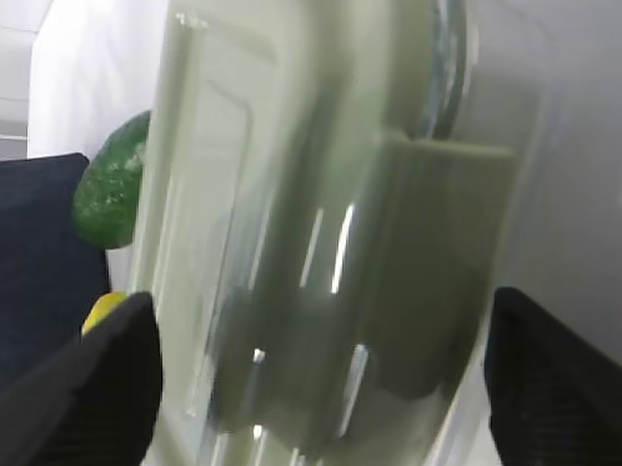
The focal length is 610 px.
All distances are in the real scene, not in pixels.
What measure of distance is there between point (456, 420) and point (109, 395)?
86mm

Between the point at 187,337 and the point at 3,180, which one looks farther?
the point at 3,180

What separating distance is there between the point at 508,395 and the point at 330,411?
3.2cm

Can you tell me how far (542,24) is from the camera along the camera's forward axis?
124 millimetres

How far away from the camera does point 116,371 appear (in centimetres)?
9.8

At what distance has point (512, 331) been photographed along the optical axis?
0.103 metres

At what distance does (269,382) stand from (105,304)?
0.757 ft

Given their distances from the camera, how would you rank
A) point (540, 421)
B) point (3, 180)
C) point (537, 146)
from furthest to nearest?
1. point (3, 180)
2. point (537, 146)
3. point (540, 421)

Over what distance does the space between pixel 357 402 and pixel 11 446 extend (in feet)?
0.166

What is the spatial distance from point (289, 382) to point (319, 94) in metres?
0.047

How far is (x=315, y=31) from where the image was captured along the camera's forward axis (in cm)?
9.0

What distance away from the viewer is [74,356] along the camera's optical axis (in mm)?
93

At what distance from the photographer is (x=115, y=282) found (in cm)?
44.6

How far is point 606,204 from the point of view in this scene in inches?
4.33

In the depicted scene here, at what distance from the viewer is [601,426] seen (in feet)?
0.249

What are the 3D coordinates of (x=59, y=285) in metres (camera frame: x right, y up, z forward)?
(-0.174, -0.036, 0.434)

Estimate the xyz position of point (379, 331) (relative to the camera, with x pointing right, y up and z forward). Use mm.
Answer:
(11, -15, 96)

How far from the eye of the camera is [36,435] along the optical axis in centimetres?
7.4

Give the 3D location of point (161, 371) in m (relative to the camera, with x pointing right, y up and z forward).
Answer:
(-0.029, -0.027, 0.121)

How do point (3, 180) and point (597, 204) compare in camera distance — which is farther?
point (3, 180)

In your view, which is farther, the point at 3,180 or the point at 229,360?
the point at 3,180

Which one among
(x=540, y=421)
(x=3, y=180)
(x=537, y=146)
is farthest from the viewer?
(x=3, y=180)

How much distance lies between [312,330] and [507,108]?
7.0 centimetres
